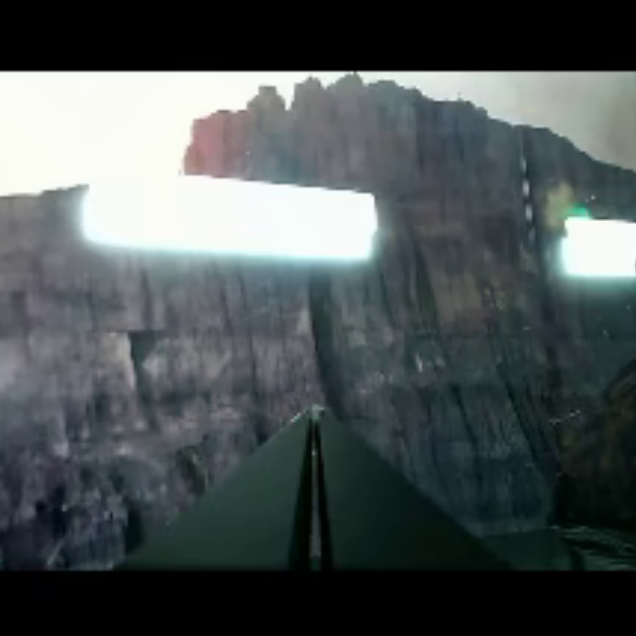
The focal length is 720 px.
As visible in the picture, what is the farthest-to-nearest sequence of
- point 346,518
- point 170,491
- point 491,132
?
1. point 491,132
2. point 170,491
3. point 346,518

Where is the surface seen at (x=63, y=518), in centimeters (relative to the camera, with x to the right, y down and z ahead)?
(-14.5, 11.5, 40.1)

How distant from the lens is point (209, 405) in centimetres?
44.9

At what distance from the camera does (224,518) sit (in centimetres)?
6.8

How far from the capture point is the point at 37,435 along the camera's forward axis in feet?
1.329

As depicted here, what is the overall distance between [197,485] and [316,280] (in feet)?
0.534

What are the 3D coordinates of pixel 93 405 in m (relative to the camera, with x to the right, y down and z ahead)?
(-0.134, 0.052, 0.420)

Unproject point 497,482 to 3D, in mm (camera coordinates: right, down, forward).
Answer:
(134, 123, 533)

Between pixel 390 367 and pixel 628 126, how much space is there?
0.361 m

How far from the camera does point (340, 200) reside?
52.2cm

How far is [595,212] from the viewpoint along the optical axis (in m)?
0.627

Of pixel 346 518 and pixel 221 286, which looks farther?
pixel 221 286

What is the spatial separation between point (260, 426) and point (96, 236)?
0.158 meters

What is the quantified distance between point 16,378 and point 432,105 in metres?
0.382

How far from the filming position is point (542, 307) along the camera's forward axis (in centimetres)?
59.2

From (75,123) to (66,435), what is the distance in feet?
0.653

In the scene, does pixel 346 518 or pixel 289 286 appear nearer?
pixel 346 518

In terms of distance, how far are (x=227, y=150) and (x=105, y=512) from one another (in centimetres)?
25.4

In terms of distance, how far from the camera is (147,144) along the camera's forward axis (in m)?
0.474

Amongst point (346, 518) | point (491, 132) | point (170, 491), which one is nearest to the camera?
point (346, 518)

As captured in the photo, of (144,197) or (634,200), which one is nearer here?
(144,197)

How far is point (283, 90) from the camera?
536 millimetres

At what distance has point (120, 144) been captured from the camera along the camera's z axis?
0.466m
